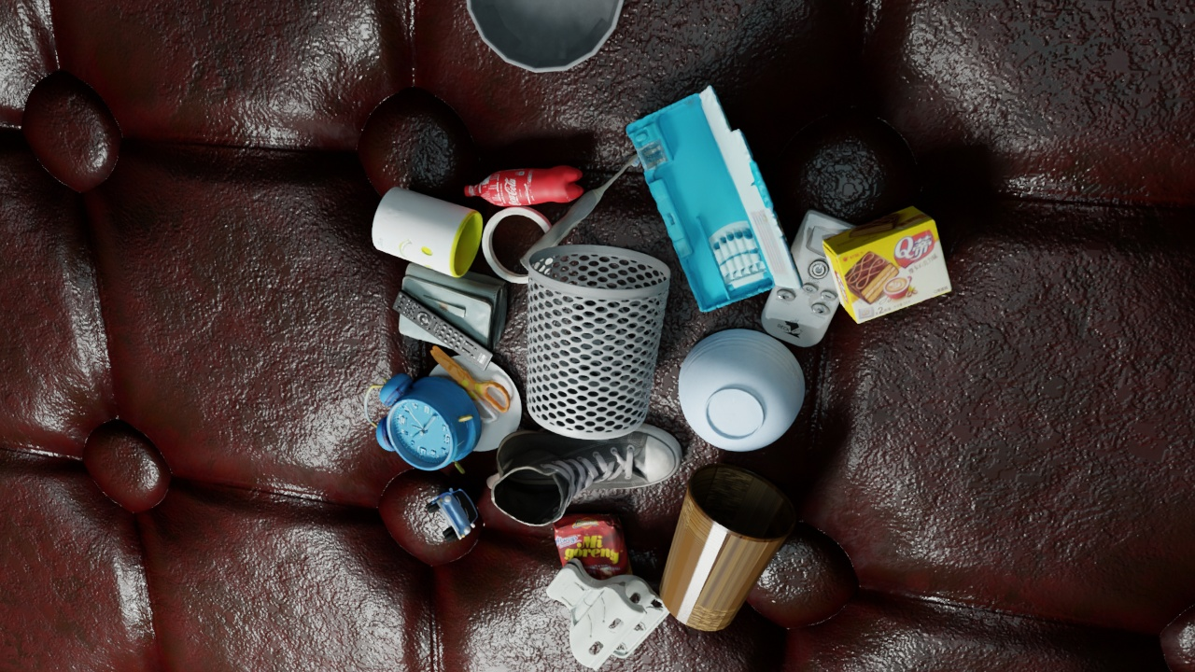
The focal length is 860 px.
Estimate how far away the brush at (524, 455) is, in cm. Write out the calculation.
Opposite edges: (487, 485), (551, 452)
Real size across the view: about 9.4 cm
Size in the image = sqrt((551 - 487)^2 + (485 - 452)^2) = 72 px
Depth = focal length * real size / size in the image = 860 * 9.4 / 72 = 112.3 cm
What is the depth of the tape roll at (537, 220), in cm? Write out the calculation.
Opposite edges: (530, 207), (500, 277)
Real size across the view: about 9.3 cm
Size in the image = sqrt((530 - 500)^2 + (277 - 207)^2) = 76 px
Depth = focal length * real size / size in the image = 860 * 9.3 / 76 = 105.2 cm
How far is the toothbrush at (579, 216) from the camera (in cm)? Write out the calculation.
Opposite edges: (524, 267), (636, 155)
Real size across the view: about 18.3 cm
Size in the image = sqrt((636 - 524)^2 + (267 - 155)^2) = 158 px
Depth = focal length * real size / size in the image = 860 * 18.3 / 158 = 99.6 cm
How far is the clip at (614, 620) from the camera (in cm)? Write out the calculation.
Opposite edges: (561, 568), (639, 647)
Real size across the view: about 14.0 cm
Size in the image = sqrt((639 - 561)^2 + (647 - 568)^2) = 111 px
Depth = focal length * real size / size in the image = 860 * 14.0 / 111 = 108.5 cm
